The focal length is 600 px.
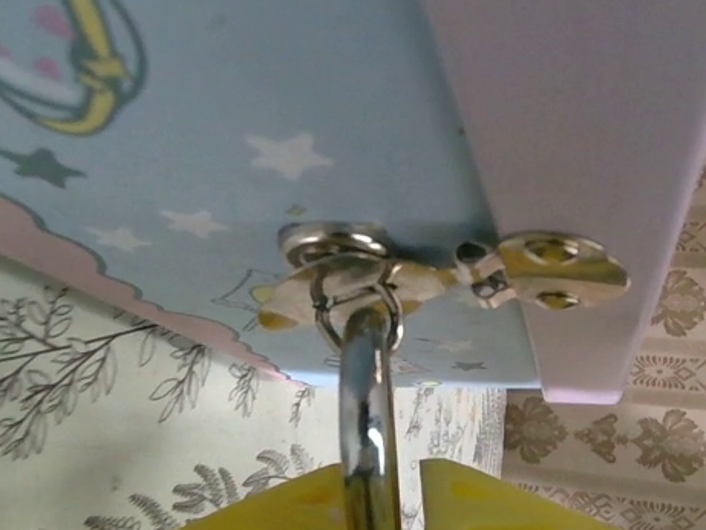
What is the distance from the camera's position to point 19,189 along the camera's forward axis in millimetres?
65

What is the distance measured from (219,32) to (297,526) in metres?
0.056

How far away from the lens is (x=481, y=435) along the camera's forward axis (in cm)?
45.3

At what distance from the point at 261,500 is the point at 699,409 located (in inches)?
23.92

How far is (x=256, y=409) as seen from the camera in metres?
0.150

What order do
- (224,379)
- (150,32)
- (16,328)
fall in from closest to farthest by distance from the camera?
(150,32)
(16,328)
(224,379)

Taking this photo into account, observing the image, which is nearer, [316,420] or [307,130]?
[307,130]

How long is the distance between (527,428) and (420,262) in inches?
23.42

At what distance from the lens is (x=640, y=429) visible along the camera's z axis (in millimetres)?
576

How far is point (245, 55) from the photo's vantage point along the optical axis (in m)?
0.045

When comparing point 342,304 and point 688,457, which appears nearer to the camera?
point 342,304

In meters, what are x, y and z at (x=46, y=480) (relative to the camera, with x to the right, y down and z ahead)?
(-0.047, 0.033, 0.094)

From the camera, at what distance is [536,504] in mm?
73

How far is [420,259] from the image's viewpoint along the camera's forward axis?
7.2cm

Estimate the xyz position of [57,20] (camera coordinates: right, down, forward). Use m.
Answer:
(-0.021, -0.018, 0.044)

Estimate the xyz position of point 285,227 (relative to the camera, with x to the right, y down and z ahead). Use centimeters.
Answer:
(-0.8, -0.4, 6.8)

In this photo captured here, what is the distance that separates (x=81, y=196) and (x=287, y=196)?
0.075 ft

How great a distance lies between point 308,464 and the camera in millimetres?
178

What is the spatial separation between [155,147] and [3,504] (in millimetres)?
63

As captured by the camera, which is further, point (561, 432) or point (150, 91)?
point (561, 432)

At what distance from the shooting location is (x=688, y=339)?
579 millimetres

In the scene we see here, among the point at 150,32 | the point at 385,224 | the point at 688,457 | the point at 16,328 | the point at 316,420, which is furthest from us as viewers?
the point at 688,457

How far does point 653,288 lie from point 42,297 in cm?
8.7
